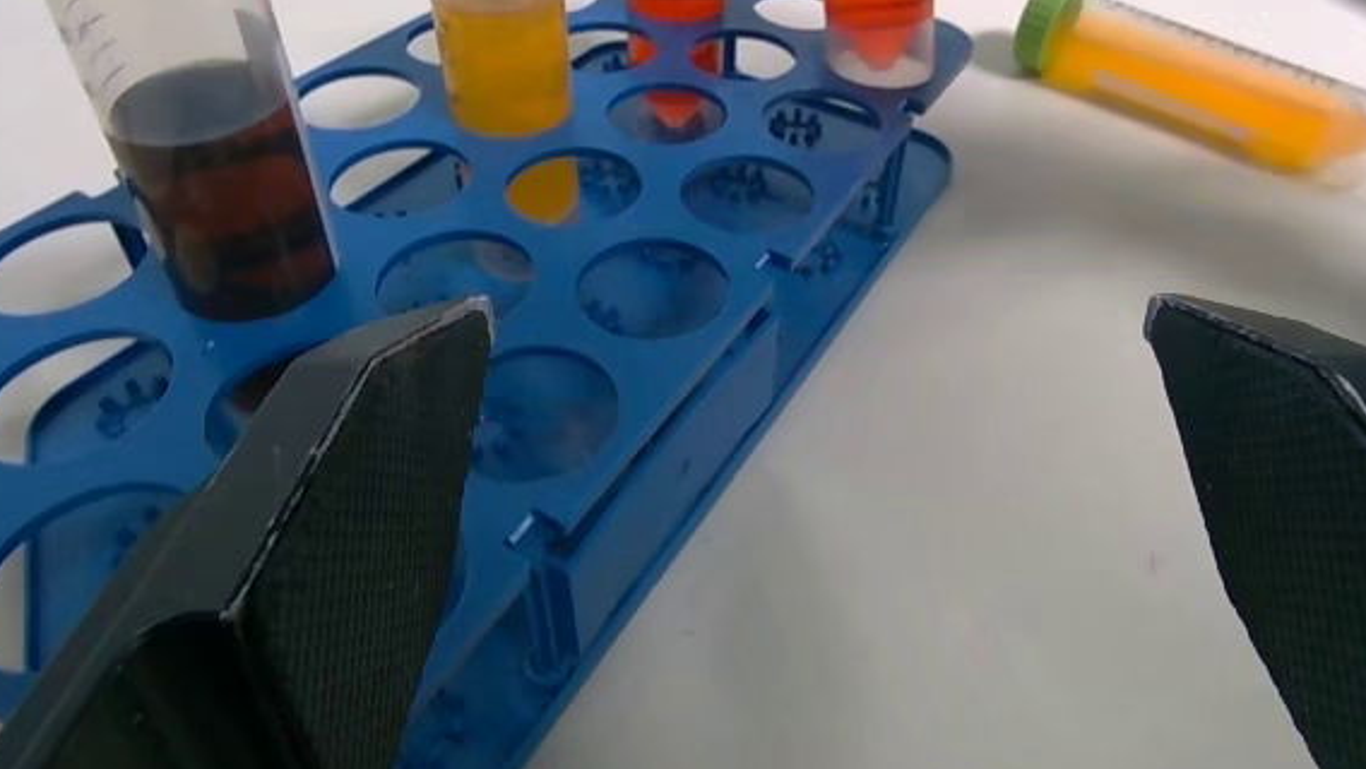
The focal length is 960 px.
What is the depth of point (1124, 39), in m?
0.314
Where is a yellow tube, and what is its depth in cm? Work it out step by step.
Location: (1201, 75)
Edge pixels: (1181, 135), (1219, 41)
Span in the image = sqrt((1219 - 1181)^2 + (135 - 41)^2) = 101 px
Real span ≈ 3.2 cm
Depth = focal length * real span / span in the image = 960 * 3.2 / 101 = 30.4 cm
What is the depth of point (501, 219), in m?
0.189
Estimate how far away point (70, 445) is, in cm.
18.9
